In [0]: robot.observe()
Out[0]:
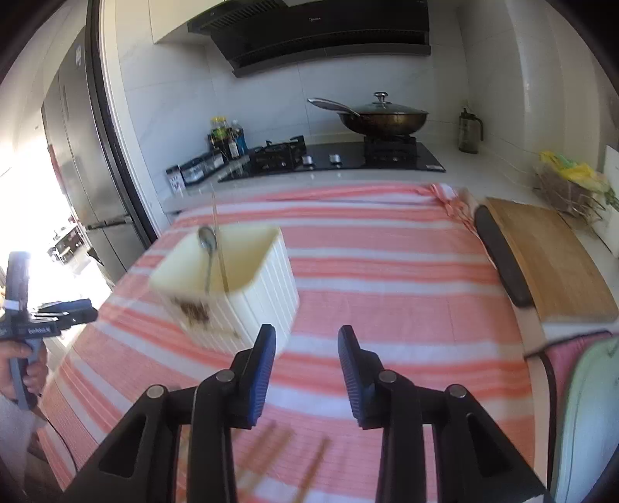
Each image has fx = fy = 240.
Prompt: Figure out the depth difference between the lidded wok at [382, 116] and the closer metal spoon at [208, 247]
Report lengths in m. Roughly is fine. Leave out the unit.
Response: 0.24

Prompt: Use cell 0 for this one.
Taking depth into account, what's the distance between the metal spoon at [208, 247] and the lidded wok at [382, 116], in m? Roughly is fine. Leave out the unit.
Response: 0.61

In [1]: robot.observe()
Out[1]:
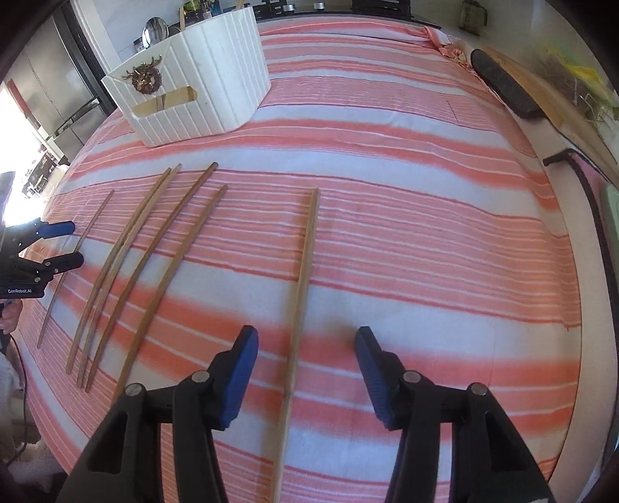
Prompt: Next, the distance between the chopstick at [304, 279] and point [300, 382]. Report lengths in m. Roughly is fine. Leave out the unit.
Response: 0.06

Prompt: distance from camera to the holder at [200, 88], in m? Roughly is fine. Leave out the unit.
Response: 0.15

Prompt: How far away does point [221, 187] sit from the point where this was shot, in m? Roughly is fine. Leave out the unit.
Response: 0.17

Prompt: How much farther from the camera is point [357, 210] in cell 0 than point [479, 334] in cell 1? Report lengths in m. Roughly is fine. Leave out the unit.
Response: 0.43

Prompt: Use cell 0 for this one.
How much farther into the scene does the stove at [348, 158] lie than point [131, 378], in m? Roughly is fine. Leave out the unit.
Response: 0.45

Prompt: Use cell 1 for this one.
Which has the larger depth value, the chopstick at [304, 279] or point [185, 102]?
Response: point [185, 102]

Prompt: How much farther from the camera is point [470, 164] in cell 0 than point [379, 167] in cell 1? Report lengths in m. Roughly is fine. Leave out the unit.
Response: 0.44

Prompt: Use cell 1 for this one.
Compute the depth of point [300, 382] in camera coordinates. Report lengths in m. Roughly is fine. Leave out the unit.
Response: 0.12

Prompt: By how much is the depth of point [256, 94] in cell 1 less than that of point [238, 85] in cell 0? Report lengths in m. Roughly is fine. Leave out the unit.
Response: 0.71

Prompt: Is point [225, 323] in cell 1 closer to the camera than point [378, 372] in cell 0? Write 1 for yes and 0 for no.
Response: 0

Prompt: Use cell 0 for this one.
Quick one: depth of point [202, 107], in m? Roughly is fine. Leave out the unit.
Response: 0.91

